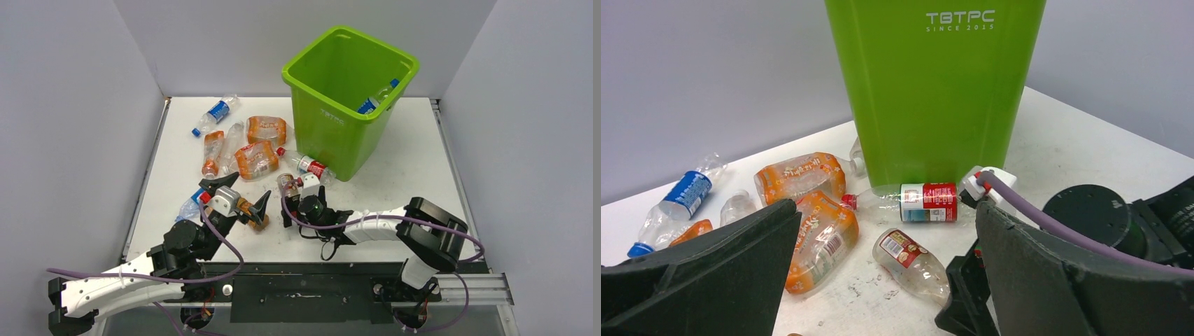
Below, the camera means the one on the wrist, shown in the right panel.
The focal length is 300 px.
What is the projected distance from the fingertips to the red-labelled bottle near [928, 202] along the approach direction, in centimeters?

Around 18.5 cm forward.

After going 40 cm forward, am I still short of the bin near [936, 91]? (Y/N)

N

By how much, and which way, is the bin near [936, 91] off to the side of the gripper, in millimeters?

Best guess: 57 mm right.

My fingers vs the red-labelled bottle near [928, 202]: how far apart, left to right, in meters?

Approximately 0.054 m right.

